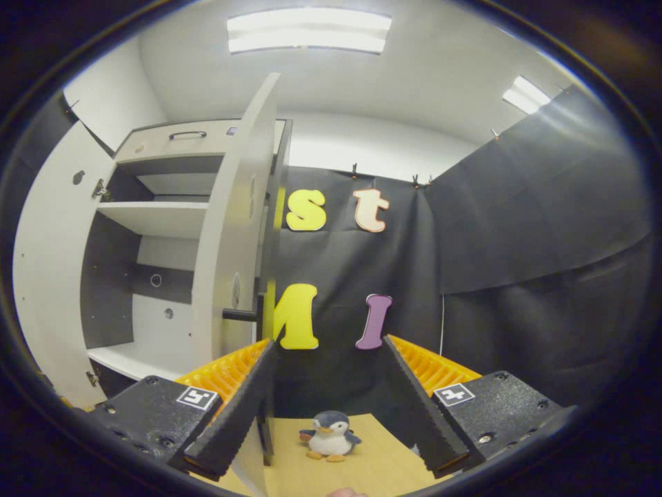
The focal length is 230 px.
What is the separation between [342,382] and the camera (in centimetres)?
79.1

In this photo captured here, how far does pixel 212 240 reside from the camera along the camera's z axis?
140mm

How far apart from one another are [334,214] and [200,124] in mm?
719

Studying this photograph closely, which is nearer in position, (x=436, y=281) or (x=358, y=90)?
(x=436, y=281)

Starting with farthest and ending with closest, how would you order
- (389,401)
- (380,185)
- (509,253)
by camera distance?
1. (380,185)
2. (389,401)
3. (509,253)

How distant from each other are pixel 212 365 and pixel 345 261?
81.4 centimetres

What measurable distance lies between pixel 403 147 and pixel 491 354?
1.501 m

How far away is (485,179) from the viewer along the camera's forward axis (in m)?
0.763

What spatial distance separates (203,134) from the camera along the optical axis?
1.328 ft

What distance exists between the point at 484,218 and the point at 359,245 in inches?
22.22

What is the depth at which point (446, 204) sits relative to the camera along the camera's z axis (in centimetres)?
98.1

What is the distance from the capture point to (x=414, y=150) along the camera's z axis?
1386mm

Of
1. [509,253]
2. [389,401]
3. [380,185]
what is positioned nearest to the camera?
[509,253]

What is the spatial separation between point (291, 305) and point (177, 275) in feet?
1.462

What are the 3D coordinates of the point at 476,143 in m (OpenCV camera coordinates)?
(1.507, -1.221, 1.659)

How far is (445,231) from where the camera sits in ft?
3.145

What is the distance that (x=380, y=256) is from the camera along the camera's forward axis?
959mm

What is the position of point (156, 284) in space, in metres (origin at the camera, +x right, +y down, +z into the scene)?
(-0.557, 0.128, 0.538)

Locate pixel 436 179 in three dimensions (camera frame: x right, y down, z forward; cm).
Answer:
(59.1, -43.7, 108.5)

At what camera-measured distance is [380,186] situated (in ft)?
3.665

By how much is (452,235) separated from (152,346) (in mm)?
1296

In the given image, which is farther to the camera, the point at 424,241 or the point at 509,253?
the point at 424,241

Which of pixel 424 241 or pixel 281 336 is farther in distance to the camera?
pixel 424 241
